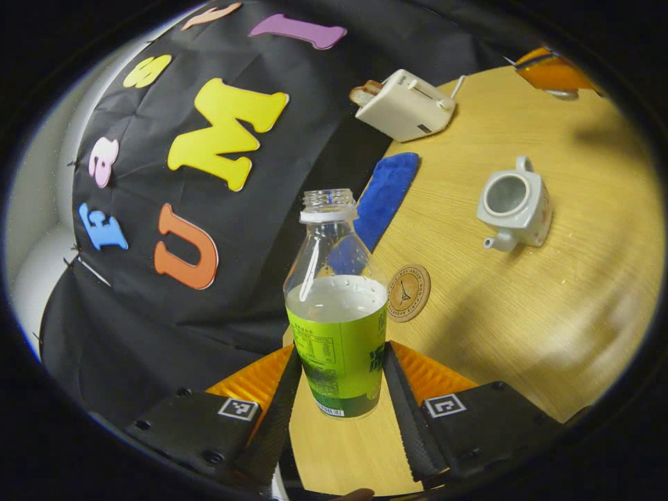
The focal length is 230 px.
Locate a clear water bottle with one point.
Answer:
[337, 326]

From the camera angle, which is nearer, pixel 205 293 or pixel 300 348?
pixel 300 348

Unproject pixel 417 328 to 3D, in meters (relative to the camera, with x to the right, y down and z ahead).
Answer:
(0.103, 0.109, 0.244)

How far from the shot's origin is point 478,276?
202mm

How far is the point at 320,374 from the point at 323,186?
1.733 ft

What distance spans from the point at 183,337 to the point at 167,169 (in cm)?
72.6

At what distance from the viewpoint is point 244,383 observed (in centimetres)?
8.7

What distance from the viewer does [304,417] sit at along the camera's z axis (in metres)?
0.359

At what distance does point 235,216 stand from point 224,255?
0.159m

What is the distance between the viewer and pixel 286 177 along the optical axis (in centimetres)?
54.5

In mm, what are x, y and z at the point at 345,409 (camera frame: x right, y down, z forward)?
(8, 130, 121)

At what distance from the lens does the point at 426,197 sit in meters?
0.349

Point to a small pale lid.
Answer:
[563, 94]

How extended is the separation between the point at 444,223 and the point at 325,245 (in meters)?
0.245

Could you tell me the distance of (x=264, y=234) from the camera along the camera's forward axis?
62.5 centimetres

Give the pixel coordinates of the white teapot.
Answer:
(513, 205)

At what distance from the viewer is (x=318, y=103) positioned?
455 millimetres

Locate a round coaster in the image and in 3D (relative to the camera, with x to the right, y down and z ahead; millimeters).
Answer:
(409,292), at (103, 65, 285)

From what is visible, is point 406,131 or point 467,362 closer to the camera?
point 467,362

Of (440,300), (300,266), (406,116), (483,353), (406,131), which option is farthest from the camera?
(406,131)

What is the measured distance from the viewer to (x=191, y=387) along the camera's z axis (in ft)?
1.814
